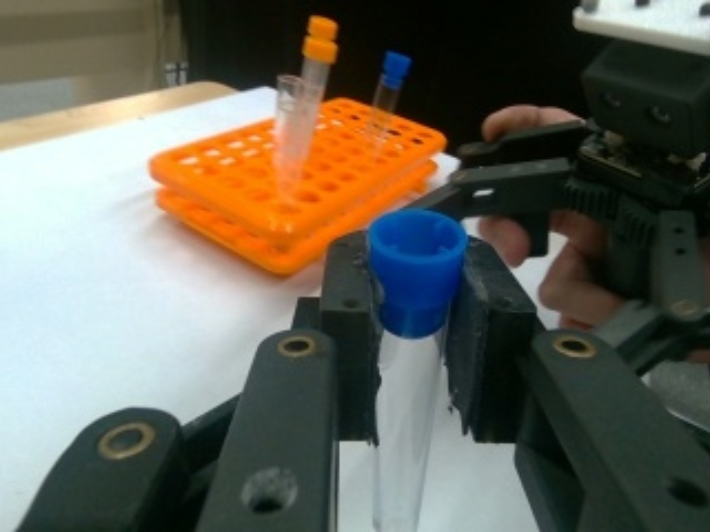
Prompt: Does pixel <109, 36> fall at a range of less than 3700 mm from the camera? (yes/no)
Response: Yes.

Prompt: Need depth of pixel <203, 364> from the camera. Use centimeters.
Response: 25.1 cm.

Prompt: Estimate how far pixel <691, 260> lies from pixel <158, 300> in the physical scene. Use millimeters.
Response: 259 mm.

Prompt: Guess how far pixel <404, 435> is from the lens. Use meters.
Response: 0.098 m.

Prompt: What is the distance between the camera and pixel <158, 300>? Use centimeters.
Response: 28.4 cm.

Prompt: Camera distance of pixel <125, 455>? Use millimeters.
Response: 55 mm.

